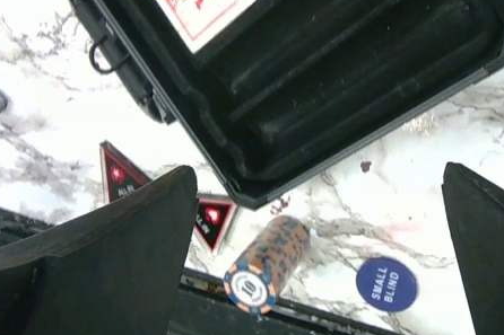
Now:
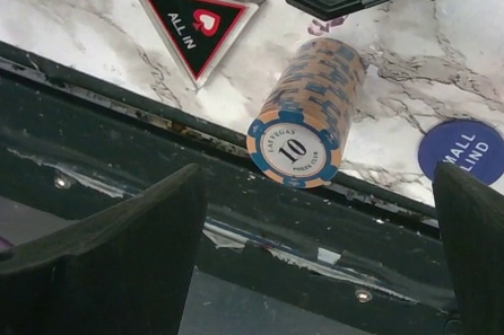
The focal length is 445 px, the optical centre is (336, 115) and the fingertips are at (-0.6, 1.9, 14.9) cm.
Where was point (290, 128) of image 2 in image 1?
[244, 274]
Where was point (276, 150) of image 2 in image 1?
[240, 289]
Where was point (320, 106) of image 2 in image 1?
[260, 259]
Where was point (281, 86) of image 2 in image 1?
[246, 249]
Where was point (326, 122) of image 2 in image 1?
[262, 268]
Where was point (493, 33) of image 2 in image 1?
[373, 200]
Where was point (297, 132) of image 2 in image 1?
[248, 276]
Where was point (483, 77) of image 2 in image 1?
[377, 227]
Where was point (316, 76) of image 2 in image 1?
[265, 241]
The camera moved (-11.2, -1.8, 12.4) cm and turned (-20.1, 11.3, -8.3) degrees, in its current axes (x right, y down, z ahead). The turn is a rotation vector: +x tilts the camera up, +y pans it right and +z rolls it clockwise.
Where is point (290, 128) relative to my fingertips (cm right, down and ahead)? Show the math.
Match in image 1: (244, 274)
Lens distortion: small
Without the rotation = (244, 274) rotated by (20.1, -11.3, 8.3) degrees = (143, 95)
Shift in x = 143 - 290 = -147 px
Pixels from centre = 143 - 336 = -193 px
Depth = (focal length * move right - pixels from centre * move ahead) / shift = (445 * (-11.2) - (-193) * 12.4) / (-147) = (-4984 - (-2393.2)) / (-147) = -2590.8 / (-147) = 17.6 cm
Right of the camera = (x - centre x) * depth / focal length = (290 - 336) * 17.6 / 445 = -1.8 cm
Down from the camera = (y - centre y) * depth / focal length = (128 - 115) * 17.6 / 445 = 0.5 cm
Offset = (right, down, depth) - fingertips = (-1.8, 0.5, 17.6) - (-0.6, 1.9, 14.9) = (-1.2, -1.4, 2.7) cm
Would closing now pinch that exact spot? no
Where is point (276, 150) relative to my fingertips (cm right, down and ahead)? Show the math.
Match in image 1: (240, 289)
Lens distortion: small
Without the rotation = (240, 289) rotated by (20.1, -11.3, 8.3) degrees = (139, 109)
Shift in x = 139 - 276 = -137 px
Pixels from centre = 139 - 336 = -197 px
Depth = (focal length * move right - pixels from centre * move ahead) / shift = (445 * (-11.2) - (-197) * 12.4) / (-137) = (-4984 - (-2442.8)) / (-137) = -2541.2 / (-137) = 18.5 cm
Right of the camera = (x - centre x) * depth / focal length = (276 - 336) * 18.5 / 445 = -2.5 cm
Down from the camera = (y - centre y) * depth / focal length = (150 - 115) * 18.5 / 445 = 1.5 cm
Offset = (right, down, depth) - fingertips = (-2.5, 1.5, 18.5) - (-0.6, 1.9, 14.9) = (-1.9, -0.4, 3.6) cm
Would closing now pinch that exact spot? no
